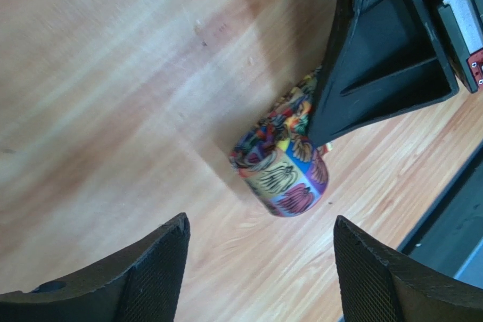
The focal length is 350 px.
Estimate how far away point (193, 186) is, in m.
0.19
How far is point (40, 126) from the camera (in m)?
0.14
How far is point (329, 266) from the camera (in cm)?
28.8
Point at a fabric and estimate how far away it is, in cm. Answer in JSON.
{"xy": [277, 162], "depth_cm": 17.7}
